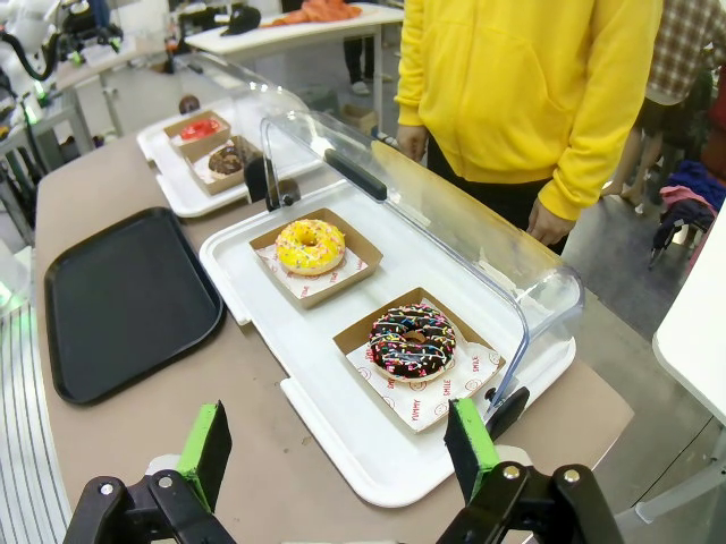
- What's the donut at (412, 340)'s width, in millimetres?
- 90 millimetres
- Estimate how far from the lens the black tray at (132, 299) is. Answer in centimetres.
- 56 centimetres
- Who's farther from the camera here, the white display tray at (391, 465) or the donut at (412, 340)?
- the donut
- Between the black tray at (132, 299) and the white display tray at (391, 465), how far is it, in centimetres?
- 44 centimetres
